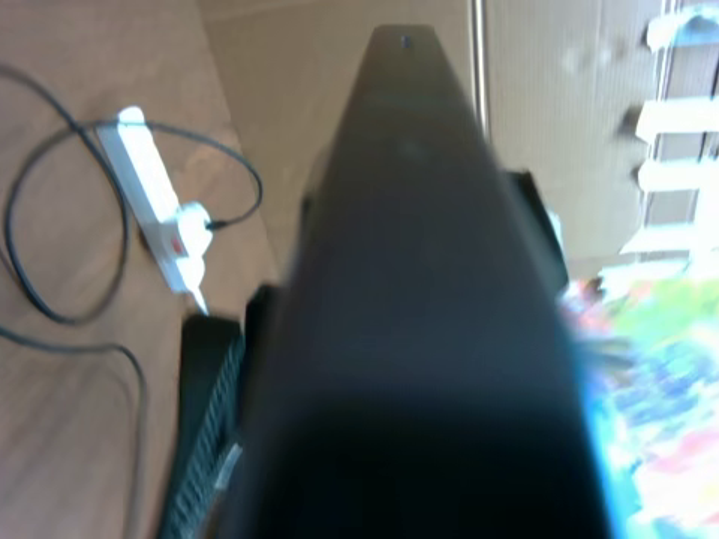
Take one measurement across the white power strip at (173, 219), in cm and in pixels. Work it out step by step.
Actual size ≈ 20.1 cm
Edge pixels: (120, 113), (202, 278)
Size in the image = √((202 − 120)² + (278 − 113)²) = 184 px
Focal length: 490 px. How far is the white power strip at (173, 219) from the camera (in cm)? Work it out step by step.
Distance from the camera = focal length × actual size ÷ size in the image = 490 × 20.1 ÷ 184 = 53.5 cm
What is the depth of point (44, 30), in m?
0.413
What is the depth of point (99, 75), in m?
0.484
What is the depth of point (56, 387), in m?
0.375
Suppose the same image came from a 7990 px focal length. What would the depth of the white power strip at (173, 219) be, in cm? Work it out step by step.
Distance from the camera = focal length × actual size ÷ size in the image = 7990 × 20.1 ÷ 184 = 872.8 cm
